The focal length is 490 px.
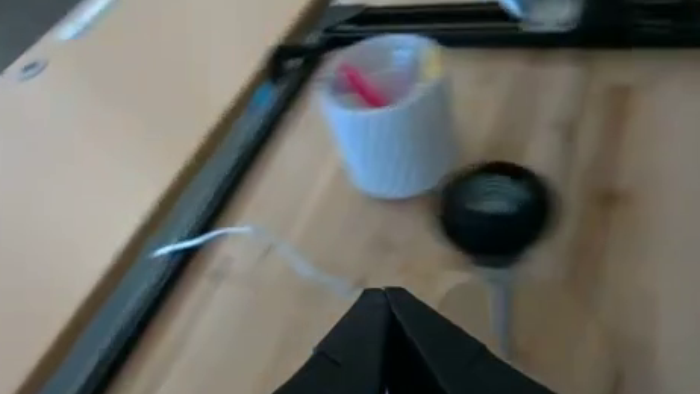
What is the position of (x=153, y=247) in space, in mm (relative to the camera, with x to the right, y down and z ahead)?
(-260, 67, 642)

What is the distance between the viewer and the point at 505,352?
382mm

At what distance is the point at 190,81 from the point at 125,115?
0.123 meters

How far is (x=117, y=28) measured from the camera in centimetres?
106.7

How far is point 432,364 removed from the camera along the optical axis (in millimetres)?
68

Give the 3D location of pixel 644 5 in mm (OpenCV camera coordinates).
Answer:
(335, -217, 570)

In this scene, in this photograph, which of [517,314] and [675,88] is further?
[675,88]

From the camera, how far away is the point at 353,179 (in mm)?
553

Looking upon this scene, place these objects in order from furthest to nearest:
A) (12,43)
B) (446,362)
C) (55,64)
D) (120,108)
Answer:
(12,43)
(55,64)
(120,108)
(446,362)

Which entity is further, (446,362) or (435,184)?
(435,184)

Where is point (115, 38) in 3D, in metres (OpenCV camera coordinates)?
(-0.490, -0.330, 1.034)

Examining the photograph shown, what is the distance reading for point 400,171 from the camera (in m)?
0.467

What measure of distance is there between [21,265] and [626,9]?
32.09 inches

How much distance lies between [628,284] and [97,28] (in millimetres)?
1149

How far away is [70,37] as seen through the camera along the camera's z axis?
1.119 m

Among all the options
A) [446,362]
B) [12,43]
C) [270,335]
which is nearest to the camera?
[446,362]

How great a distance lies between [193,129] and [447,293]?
477mm

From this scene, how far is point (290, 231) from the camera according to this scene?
1.748 ft

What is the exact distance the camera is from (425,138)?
1.468 feet

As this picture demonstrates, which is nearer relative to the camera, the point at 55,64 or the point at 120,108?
the point at 120,108

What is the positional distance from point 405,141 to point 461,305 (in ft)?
0.497

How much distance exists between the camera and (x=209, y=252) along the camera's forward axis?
54.9 centimetres

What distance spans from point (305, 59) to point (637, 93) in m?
0.414
